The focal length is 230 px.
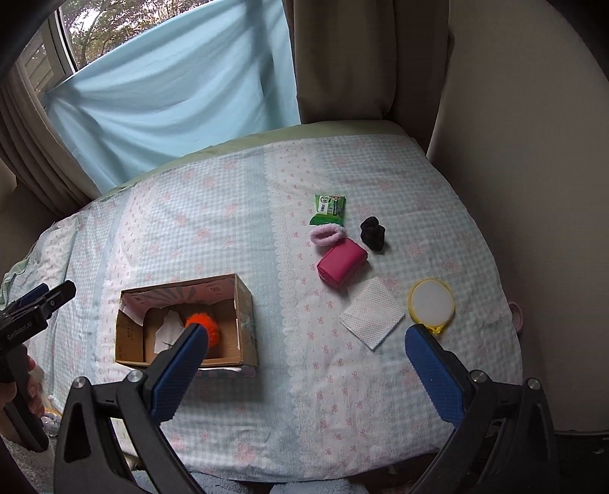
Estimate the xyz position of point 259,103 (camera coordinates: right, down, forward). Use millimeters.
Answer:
(-207, -704, 874)

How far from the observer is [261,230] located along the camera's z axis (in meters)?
0.576

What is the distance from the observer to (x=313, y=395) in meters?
0.383

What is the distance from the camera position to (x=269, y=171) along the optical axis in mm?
670

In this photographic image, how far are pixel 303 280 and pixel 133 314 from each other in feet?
1.388

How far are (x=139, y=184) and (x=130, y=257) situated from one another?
0.364 meters

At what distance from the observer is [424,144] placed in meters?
0.846

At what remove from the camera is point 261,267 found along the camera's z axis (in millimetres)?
529

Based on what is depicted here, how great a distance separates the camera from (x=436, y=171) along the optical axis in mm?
608

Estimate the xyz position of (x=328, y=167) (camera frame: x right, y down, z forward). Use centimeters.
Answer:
(7.0, -27.2, 65.3)

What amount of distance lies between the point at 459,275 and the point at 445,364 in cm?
49.0

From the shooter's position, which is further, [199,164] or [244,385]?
[199,164]

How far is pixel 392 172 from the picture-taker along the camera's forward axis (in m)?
0.620

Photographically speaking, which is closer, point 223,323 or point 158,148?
point 223,323

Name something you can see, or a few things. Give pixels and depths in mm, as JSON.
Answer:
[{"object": "orange pom-pom", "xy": [213, 330], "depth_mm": 422}, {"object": "black scrunchie", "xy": [373, 233], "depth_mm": 489}, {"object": "open cardboard box", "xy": [245, 304], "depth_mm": 429}, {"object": "pink scrunchie", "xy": [327, 235], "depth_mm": 504}, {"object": "yellow-rimmed round puff", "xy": [431, 306], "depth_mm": 420}, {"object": "white cloth", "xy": [169, 326], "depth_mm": 466}]

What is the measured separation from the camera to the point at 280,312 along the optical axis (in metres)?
0.475

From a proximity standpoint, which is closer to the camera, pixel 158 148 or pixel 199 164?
pixel 199 164

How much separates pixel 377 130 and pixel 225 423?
38.54 inches
